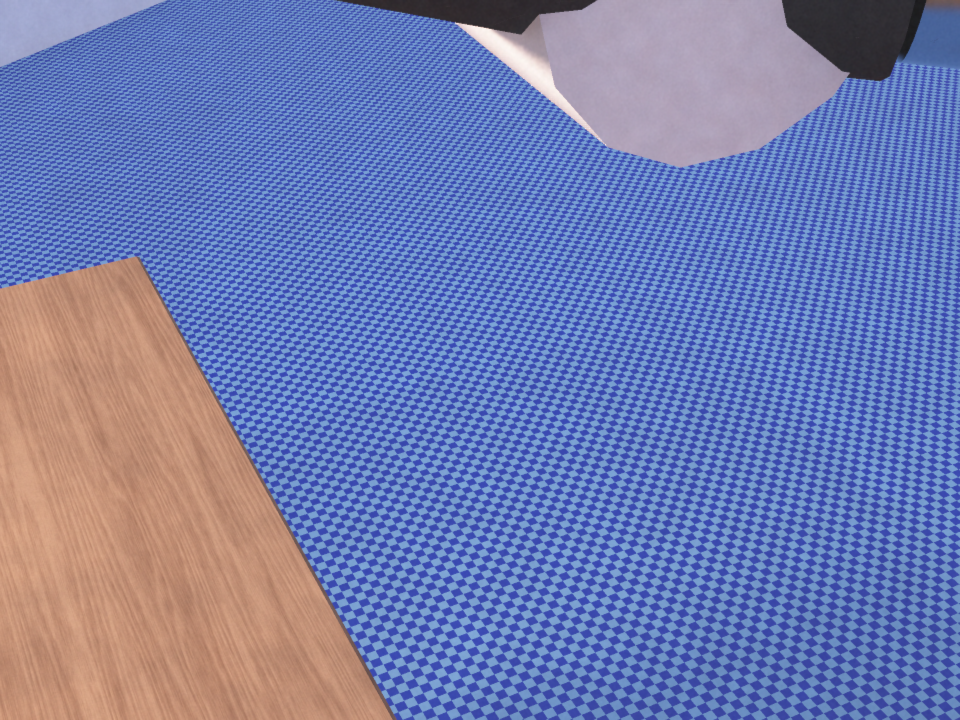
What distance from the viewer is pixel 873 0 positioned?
286mm

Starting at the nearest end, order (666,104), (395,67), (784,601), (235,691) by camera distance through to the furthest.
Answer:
(666,104) < (235,691) < (784,601) < (395,67)

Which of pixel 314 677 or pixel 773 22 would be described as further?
pixel 314 677

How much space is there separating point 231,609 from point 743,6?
0.333m

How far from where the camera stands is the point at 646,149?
29.6 centimetres

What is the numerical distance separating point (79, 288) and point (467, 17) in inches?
20.34

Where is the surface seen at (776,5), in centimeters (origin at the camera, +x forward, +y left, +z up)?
(29.0, -6.6, 7.9)

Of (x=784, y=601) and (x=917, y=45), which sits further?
(x=784, y=601)

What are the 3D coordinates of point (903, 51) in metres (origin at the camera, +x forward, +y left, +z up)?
(0.306, -0.100, 0.073)

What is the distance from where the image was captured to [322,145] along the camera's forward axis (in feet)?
9.941

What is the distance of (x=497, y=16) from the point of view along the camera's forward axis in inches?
10.27

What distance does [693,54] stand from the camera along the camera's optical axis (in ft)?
0.944

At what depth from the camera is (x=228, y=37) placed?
11.829 feet

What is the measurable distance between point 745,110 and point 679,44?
28mm

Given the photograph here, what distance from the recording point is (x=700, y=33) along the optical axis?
28.6cm

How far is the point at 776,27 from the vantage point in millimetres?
293

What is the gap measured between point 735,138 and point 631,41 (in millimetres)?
41

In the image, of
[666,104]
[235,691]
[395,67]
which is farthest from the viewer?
[395,67]

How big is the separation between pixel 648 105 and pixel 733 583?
1.625 meters

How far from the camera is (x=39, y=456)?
601 mm

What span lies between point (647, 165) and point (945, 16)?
2.671m

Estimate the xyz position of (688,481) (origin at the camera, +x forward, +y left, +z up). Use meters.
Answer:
(2.022, -0.325, -0.190)

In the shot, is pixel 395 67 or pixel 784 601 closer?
pixel 784 601
